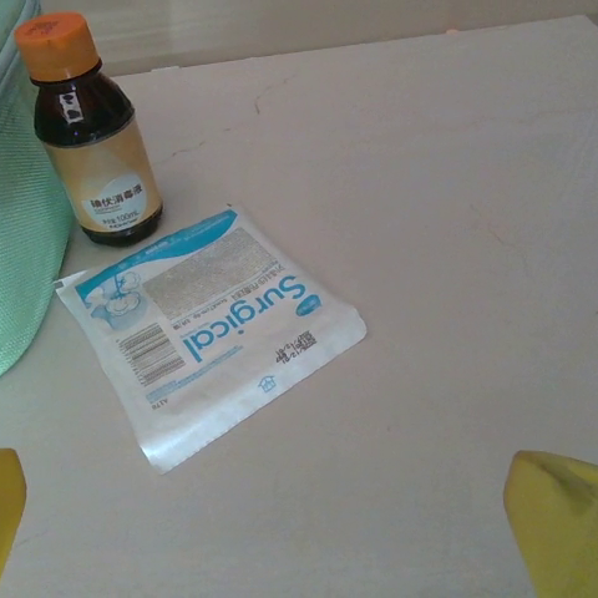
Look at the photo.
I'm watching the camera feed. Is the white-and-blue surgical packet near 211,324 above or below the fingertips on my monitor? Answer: above
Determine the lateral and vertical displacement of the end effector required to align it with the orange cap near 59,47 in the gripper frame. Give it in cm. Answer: 7.8 cm to the left, then 7.5 cm up
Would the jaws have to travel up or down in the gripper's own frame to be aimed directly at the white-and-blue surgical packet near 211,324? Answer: down
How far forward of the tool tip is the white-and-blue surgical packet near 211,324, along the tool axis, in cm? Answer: 10.9 cm
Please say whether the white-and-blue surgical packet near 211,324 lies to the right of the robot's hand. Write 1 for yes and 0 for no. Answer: 0
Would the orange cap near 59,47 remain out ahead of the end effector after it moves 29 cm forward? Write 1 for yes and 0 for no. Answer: 0
